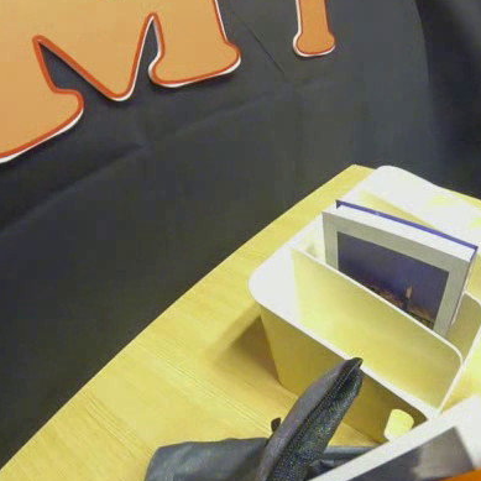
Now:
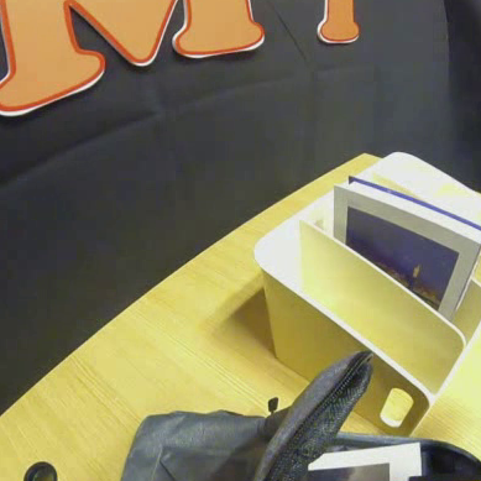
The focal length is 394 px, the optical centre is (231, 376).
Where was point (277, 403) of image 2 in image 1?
[279, 422]
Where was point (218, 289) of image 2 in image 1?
[218, 317]
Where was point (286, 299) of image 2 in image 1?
[283, 329]
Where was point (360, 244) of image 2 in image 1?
[352, 268]
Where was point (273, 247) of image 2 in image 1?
[266, 279]
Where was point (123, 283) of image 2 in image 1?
[124, 317]
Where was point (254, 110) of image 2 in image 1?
[237, 135]
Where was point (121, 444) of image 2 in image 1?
[135, 475]
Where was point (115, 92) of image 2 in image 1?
[97, 128]
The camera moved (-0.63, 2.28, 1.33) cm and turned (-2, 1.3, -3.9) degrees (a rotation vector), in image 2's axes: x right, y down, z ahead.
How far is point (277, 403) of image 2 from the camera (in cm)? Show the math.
Same point in image 1: (279, 422)
Lens distortion: too large to triangulate
Estimated depth ≈ 49.0 cm
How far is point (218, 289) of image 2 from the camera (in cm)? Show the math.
Same point in image 1: (218, 317)
Lens distortion: too large to triangulate
Estimated depth ≈ 60.8 cm
